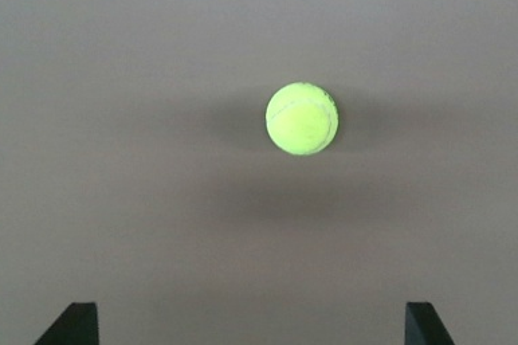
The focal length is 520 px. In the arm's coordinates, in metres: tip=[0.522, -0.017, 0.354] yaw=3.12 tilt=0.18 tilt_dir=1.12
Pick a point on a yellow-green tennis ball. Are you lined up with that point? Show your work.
Yellow-green tennis ball: pixel (301, 109)
Where the gripper would land: (299, 100)
Error right in the image ~ 0.001 m
Error up in the image ~ -0.008 m
Image right, in the arm's axes = (cos(yaw), sin(yaw)) = (cos(3.12), sin(3.12)) = (-1.000, 0.022)
Image up, in the arm's axes = (-sin(yaw), cos(yaw)) = (-0.022, -1.000)
Move = error right * image right + error up * image up = 0.001 * (-1.000, 0.022) + (-0.008) * (-0.022, -1.000) = (-0.001, 0.008) m
Target = tip + move = (0.522, -0.017) + (-0.001, 0.008) = (0.521, -0.009) m
Distance to move = sqrt((-0.001)**2 + 0.008**2) = 0.008 m
Lined up (within 0.02 m)? 0.008 < 0.02, so yes
